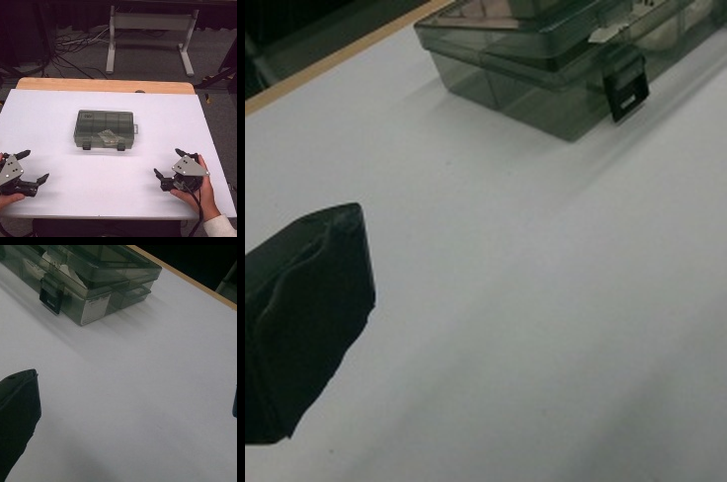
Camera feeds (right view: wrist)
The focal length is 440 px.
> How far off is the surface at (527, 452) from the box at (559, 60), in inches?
6.5 in.
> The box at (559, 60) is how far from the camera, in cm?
20.1 cm.
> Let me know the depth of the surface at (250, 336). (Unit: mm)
67 mm.
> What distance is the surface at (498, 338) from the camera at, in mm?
163 mm.
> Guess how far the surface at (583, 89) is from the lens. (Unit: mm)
212 mm.
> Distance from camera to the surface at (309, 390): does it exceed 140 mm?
No.
